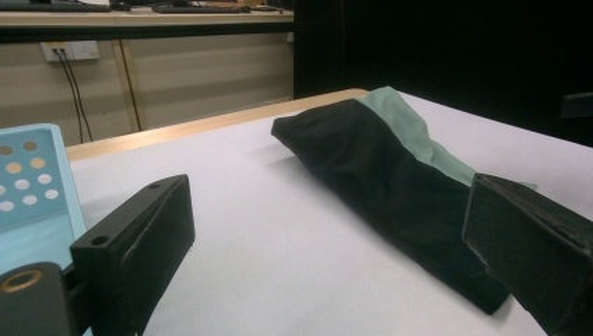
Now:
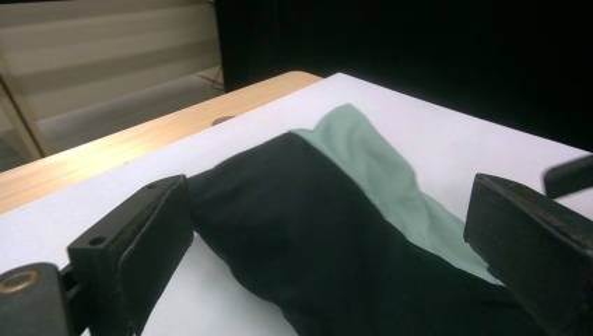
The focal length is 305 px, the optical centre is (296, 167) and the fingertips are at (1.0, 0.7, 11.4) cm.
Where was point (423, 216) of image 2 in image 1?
[429, 150]
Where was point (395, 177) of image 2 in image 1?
[412, 126]
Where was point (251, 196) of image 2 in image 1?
[322, 124]
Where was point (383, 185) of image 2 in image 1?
[404, 129]
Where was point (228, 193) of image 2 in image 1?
[308, 123]
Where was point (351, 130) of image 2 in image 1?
[386, 98]
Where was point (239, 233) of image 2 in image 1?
[313, 141]
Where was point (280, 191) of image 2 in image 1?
[339, 122]
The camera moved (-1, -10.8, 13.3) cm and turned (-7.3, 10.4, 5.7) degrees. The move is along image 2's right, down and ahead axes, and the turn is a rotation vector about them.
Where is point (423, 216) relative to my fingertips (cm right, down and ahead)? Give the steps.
In image 1: (429, 150)
Lens distortion: small
With the camera's turn undone = (429, 150) rotated by (7.3, -10.4, -5.7) degrees = (365, 103)
Shift in y = 103 - 216 = -113 px
Pixels from centre = 103 - 167 = -64 px
Depth = (focal length × move down - pixels from centre × move ahead) / shift = (305 × (-10.8) - (-64) × 13.3) / (-113) = (-3294 - (-851.2)) / (-113) = -2442.8 / (-113) = 21.6 cm
Right of the camera = (x - centre x) × depth / focal length = (423 - 296) × 21.6 / 305 = 9.0 cm
Down from the camera = (y - centre y) × depth / focal length = (216 - 167) × 21.6 / 305 = 3.5 cm
Offset = (right, down, depth) - fingertips = (9.0, 3.5, 21.6) - (1.0, 0.7, 11.4) = (8.0, 2.8, 10.2) cm
Would closing now pinch that exact spot? no
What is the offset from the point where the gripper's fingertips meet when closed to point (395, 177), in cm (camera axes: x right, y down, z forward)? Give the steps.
In image 1: (412, 126)
Lens distortion: small
With the camera's turn undone = (412, 126) rotated by (7.3, -10.4, -5.7) degrees = (348, 80)
Shift in y = 80 - 177 = -97 px
Pixels from centre = 80 - 167 = -87 px
Depth = (focal length × move down - pixels from centre × move ahead) / shift = (305 × (-10.8) - (-87) × 13.3) / (-97) = (-3294 - (-1157.1)) / (-97) = -2136.9 / (-97) = 22.0 cm
Right of the camera = (x - centre x) × depth / focal length = (395 - 296) × 22.0 / 305 = 7.1 cm
Down from the camera = (y - centre y) × depth / focal length = (177 - 167) × 22.0 / 305 = 0.7 cm
Offset = (right, down, depth) - fingertips = (7.1, 0.7, 22.0) - (1.0, 0.7, 11.4) = (6.1, 0.0, 10.6) cm
Would closing now pinch that exact spot? no
